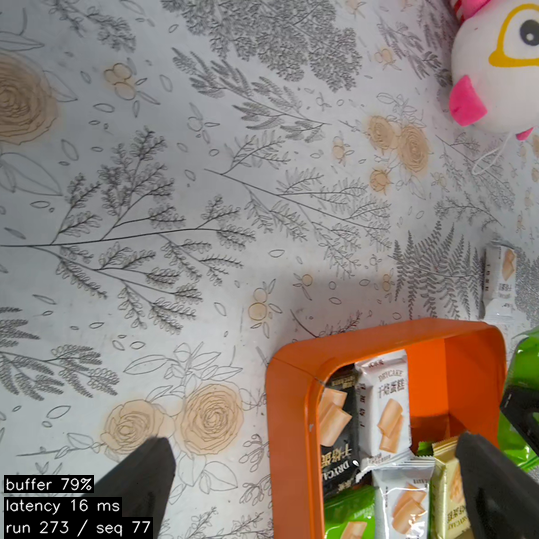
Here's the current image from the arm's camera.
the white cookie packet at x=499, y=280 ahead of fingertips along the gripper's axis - 22 centimeters.
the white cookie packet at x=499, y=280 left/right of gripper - Right.
